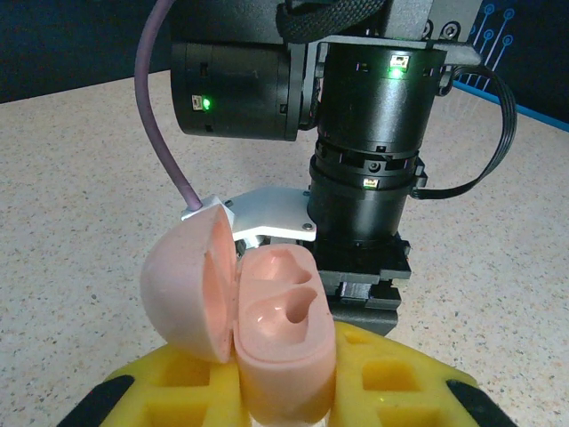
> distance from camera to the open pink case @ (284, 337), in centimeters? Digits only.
7
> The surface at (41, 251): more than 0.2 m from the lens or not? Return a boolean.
True
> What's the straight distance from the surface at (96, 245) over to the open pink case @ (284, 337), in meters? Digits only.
0.30
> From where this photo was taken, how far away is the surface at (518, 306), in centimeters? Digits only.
30
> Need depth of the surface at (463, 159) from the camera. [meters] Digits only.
0.48
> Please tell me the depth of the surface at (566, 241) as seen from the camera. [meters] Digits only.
0.37
